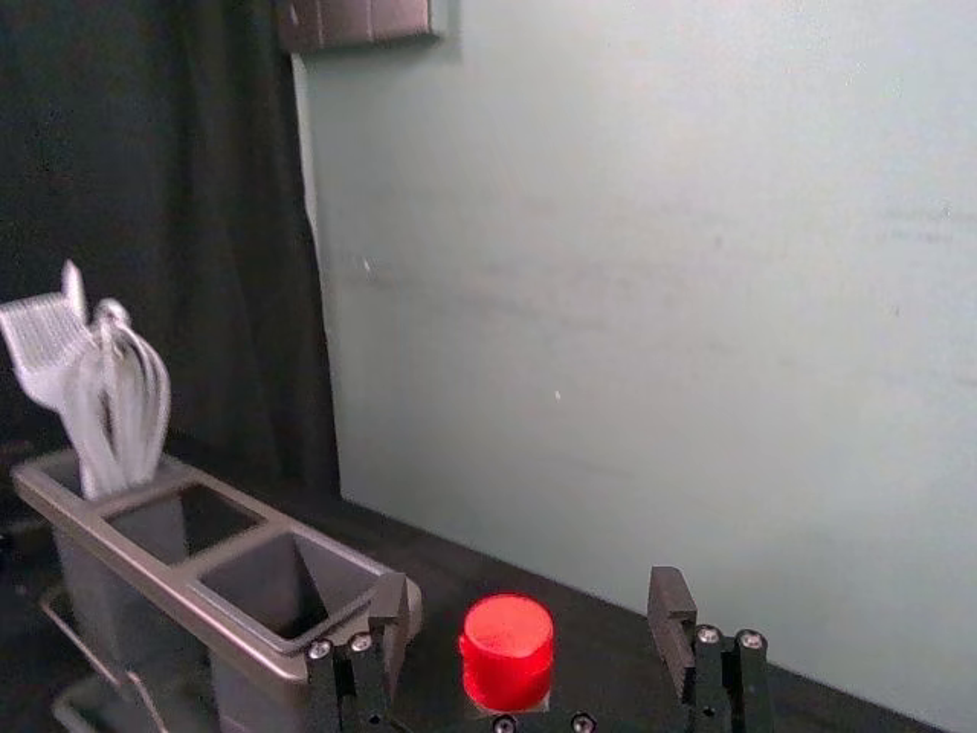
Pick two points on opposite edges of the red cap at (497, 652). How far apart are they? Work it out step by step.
Physical span ≈ 2.9 cm
Endpoints: (461, 652), (553, 652)
Span in pixels = 553 − 461 = 92 px
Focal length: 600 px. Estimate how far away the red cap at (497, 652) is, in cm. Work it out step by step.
Distance = focal length × physical span / span in pixels = 600 × 2.9 / 92 = 18.9 cm
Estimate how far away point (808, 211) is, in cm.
58.6
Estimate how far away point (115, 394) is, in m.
0.29
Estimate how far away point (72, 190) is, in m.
0.75
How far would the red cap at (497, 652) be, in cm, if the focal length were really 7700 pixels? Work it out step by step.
Distance = focal length × physical span / span in pixels = 7700 × 2.9 / 92 = 242.7 cm
